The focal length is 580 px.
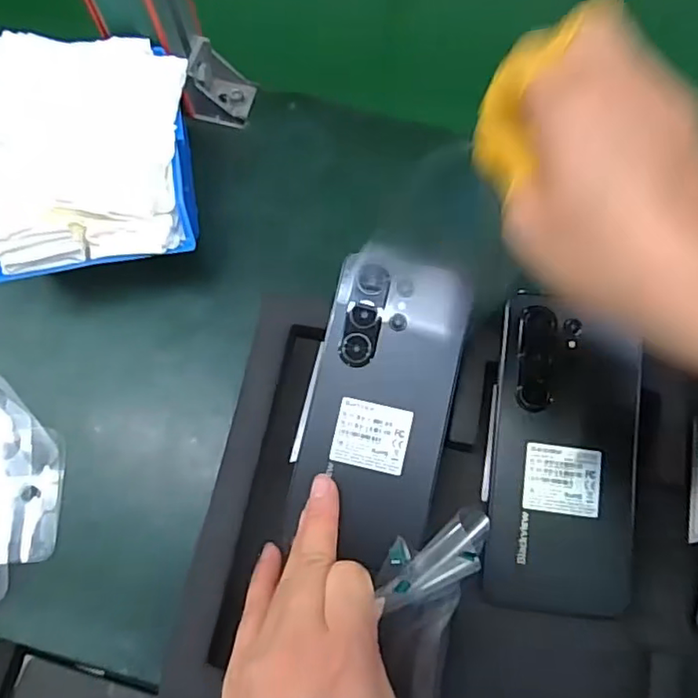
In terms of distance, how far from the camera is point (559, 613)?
0.994 feet

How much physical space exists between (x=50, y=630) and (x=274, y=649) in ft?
0.471

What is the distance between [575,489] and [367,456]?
0.114 metres

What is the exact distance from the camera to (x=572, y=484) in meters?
0.315

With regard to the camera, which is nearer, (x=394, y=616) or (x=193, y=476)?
(x=394, y=616)

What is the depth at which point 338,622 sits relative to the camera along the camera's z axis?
0.264 metres

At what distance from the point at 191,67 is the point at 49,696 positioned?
525 millimetres

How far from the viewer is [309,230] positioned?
42.0 centimetres

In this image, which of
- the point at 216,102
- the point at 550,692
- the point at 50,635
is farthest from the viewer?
the point at 216,102

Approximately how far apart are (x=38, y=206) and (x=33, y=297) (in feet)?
0.297

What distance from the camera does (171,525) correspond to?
13.54 inches

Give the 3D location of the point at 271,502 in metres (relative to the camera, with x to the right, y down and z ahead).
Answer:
(-0.043, 0.087, 0.334)

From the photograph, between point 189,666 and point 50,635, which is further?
point 50,635

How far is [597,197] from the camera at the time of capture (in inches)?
7.20

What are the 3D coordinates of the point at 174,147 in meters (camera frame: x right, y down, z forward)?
(-0.103, -0.120, 0.347)

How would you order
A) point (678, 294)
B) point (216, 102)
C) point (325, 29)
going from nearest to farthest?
point (678, 294) → point (216, 102) → point (325, 29)

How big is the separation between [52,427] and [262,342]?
0.460 ft

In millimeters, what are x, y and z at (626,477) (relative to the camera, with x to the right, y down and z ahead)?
(152, 70, 317)

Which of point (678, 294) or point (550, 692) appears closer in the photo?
point (678, 294)

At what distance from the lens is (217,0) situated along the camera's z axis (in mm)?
1266

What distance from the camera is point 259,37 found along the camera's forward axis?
1357mm

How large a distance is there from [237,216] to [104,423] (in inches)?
6.44

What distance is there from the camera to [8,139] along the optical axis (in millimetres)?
326
